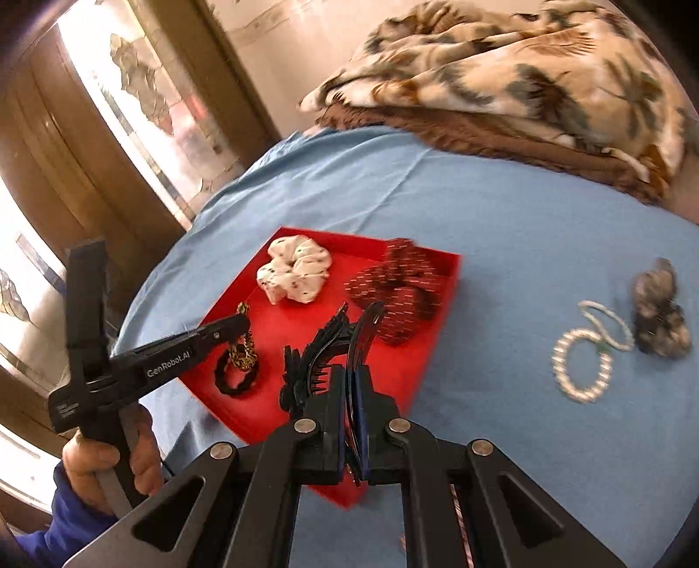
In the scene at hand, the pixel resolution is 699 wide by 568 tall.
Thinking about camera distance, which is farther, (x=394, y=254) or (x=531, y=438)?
(x=394, y=254)

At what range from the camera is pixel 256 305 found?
31.7 centimetres

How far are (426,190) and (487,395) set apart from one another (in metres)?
0.307

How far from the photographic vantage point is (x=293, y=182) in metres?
0.520

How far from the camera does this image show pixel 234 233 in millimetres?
465

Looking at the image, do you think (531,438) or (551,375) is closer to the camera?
(531,438)

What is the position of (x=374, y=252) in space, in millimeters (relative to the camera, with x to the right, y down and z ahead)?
(33, -55, 295)

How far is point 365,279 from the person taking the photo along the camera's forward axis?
25.6 centimetres

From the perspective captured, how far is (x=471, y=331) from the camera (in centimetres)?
22.5

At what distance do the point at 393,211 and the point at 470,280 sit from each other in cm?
16.0

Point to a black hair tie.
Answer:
[236, 380]

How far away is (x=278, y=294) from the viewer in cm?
28.7

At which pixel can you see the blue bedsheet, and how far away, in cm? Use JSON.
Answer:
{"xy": [524, 244], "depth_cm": 26.0}

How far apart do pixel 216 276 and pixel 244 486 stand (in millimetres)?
394

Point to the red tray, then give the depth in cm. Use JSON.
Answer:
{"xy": [305, 318], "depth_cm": 28.4}

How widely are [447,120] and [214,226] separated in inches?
20.84

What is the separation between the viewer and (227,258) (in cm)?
41.8

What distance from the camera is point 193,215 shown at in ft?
2.913

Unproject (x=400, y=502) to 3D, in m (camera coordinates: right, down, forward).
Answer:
(0.041, 0.149, 0.156)

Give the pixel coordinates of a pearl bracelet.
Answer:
(581, 362)

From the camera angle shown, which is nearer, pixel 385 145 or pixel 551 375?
pixel 551 375

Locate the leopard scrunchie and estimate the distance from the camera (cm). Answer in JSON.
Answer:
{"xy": [245, 354], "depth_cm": 24.7}

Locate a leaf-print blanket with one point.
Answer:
(524,74)
